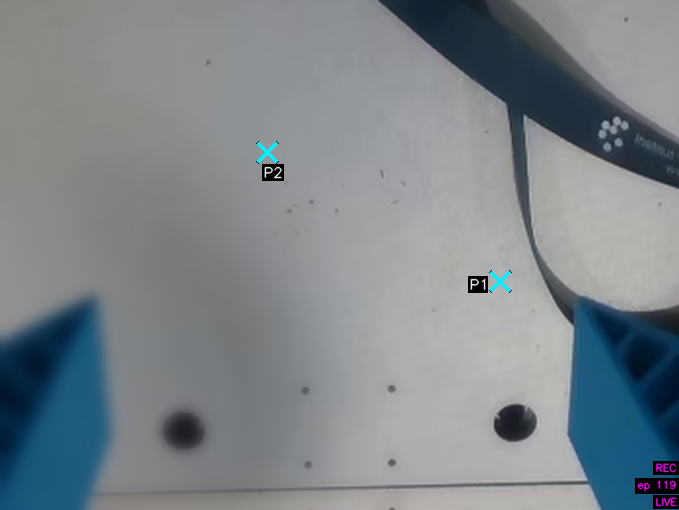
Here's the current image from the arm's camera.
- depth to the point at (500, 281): 476 mm
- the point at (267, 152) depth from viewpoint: 456 mm
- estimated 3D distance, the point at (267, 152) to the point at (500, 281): 108 mm
